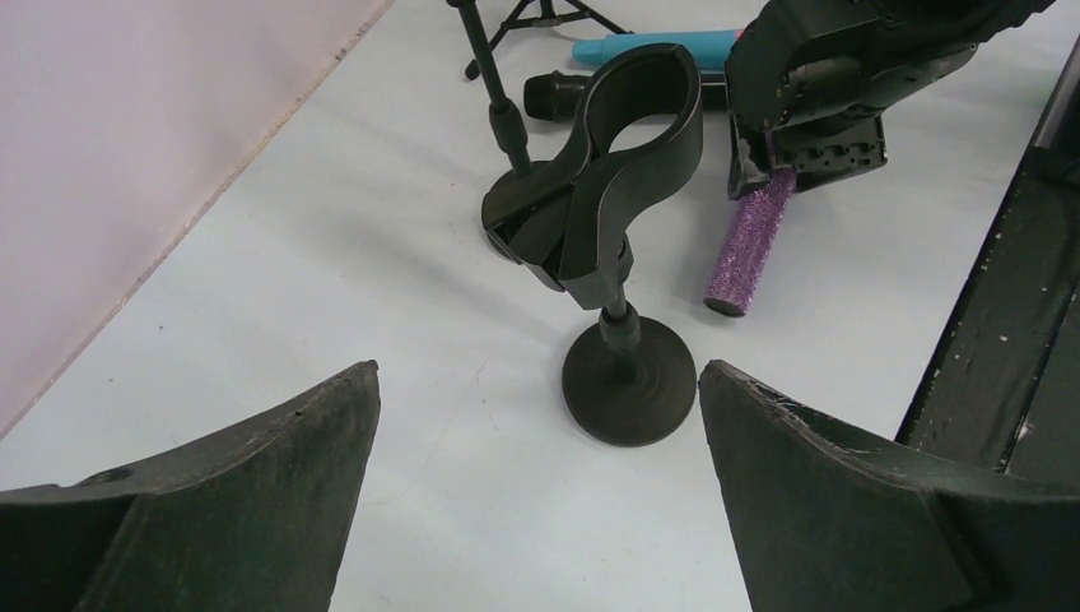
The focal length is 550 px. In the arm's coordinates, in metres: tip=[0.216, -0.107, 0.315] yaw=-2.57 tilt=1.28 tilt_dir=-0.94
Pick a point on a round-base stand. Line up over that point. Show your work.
Round-base stand: pixel (632, 411)
Spot straight below the gripper: (622, 485)
Gap right in the picture: about 0.013 m
Gap up in the picture: about 0.055 m
Picture right, in the arm's axes = (cos(yaw), sin(yaw)) = (cos(-2.57), sin(-2.57)) = (-0.841, -0.541)
Picture up, in the arm's axes = (-sin(yaw), cos(yaw)) = (0.541, -0.841)
Move = gap right * picture right + gap up * picture up = 0.013 * (-0.841, -0.541) + 0.055 * (0.541, -0.841) = (0.019, -0.053) m
Target = tip + move = (0.216, -0.107) + (0.019, -0.053) = (0.235, -0.160) m
Length of the move = sqrt(0.019^2 + (-0.053)^2) = 0.056 m
Lined up before the move (within 0.02 m)? 0.056 >= 0.02, so no
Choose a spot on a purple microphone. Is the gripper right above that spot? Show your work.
Purple microphone: pixel (759, 216)
Spot straight below the gripper: (622, 485)
Gap right in the picture: about 0.128 m
Gap up in the picture: about 0.207 m
Picture right, in the arm's axes = (cos(yaw), sin(yaw)) = (cos(-2.57), sin(-2.57)) = (-0.841, -0.541)
Picture up, in the arm's axes = (-sin(yaw), cos(yaw)) = (0.541, -0.841)
Move = gap right * picture right + gap up * picture up = 0.128 * (-0.841, -0.541) + 0.207 * (0.541, -0.841) = (0.004, -0.243) m
Target = tip + move = (0.216, -0.107) + (0.004, -0.243) = (0.220, -0.350) m
Length of the move = sqrt(0.004^2 + (-0.243)^2) = 0.243 m
Lined up (within 0.02 m)? 0.243 >= 0.02, so no
